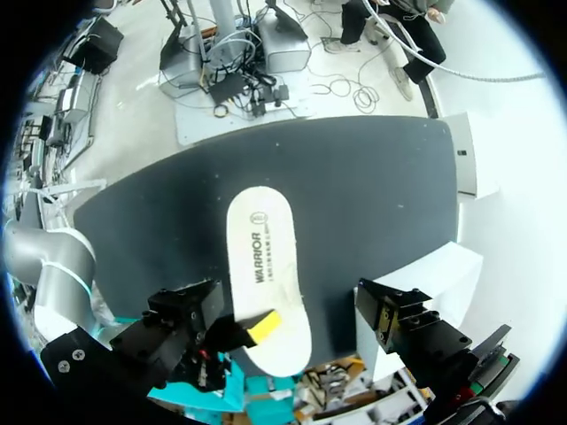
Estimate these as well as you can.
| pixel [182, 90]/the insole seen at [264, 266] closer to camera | insole seen at [264, 266] |
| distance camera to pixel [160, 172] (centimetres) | 31 |
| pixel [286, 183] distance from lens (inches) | 13 |
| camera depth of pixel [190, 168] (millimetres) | 313 |
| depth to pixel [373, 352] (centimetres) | 32 |
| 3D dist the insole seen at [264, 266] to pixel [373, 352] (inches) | 15 |
